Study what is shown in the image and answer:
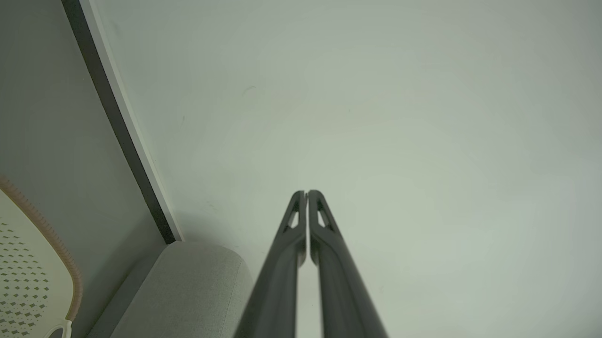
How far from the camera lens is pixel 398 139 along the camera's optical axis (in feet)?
1.990

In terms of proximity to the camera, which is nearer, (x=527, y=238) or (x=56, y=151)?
(x=56, y=151)

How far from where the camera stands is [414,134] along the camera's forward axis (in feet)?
1.958

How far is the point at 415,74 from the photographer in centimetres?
52.0

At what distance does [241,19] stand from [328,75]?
0.715ft

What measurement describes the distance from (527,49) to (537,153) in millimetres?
290

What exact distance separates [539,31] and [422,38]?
0.829ft

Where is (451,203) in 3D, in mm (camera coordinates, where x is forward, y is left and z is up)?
(707, -475, -82)

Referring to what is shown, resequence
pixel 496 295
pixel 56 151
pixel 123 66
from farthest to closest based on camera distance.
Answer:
pixel 496 295, pixel 123 66, pixel 56 151

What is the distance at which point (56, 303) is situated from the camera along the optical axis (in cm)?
33.8

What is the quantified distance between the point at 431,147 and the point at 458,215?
28.7 cm

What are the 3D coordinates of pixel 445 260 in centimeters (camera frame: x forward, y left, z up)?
(85.0, -54.9, -31.2)

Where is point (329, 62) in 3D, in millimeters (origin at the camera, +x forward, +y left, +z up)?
(515, -68, 261)

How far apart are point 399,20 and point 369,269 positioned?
803mm

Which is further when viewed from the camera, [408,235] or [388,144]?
[408,235]

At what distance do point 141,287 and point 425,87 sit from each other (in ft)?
2.765

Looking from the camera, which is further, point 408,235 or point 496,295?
point 496,295

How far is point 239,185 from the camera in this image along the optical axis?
2.304 ft

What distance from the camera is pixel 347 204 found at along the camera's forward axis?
731 mm

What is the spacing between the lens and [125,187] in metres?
0.653

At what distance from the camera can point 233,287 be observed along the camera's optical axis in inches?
23.67

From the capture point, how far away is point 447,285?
36.92 inches

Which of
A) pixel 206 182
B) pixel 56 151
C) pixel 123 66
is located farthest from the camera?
pixel 206 182
